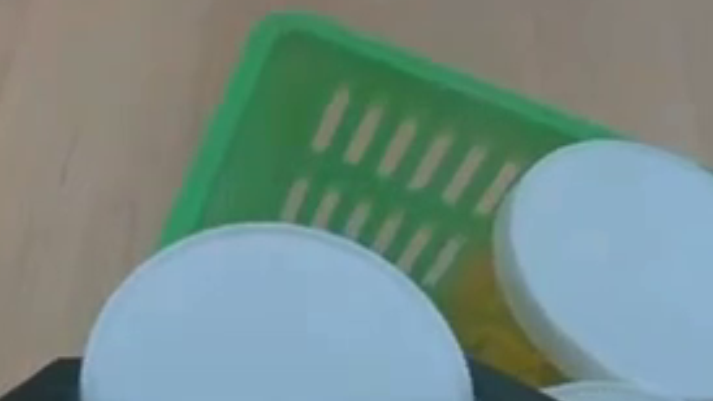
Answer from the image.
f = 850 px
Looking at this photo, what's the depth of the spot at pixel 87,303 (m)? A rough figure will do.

0.17 meters.

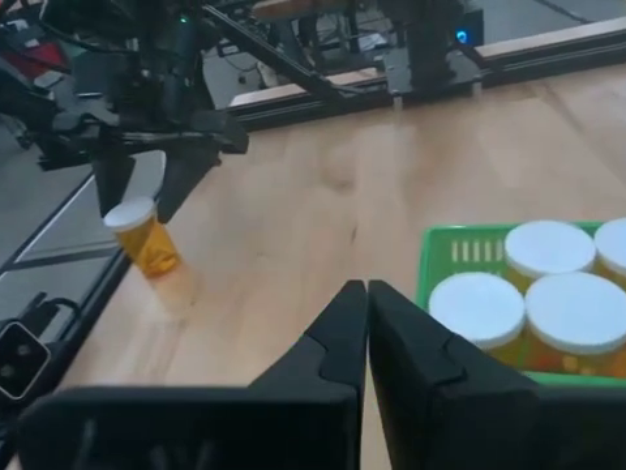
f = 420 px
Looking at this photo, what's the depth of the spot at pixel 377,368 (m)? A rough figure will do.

0.09 meters.

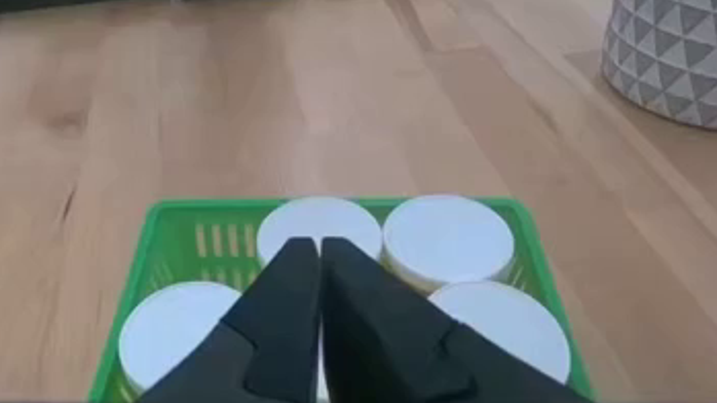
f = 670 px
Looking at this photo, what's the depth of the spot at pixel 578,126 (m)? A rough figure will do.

0.42 meters.

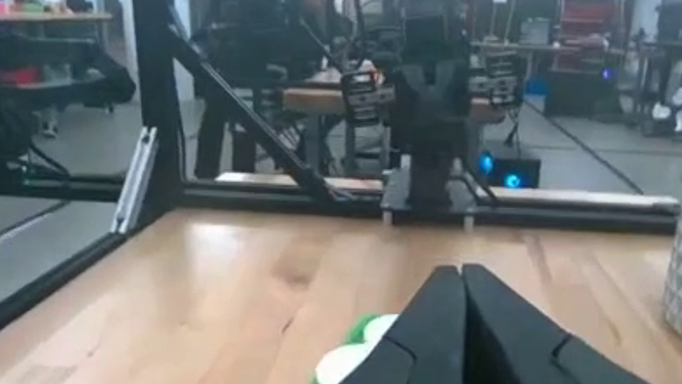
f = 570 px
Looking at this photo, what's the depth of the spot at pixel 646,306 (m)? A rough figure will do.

0.52 meters.

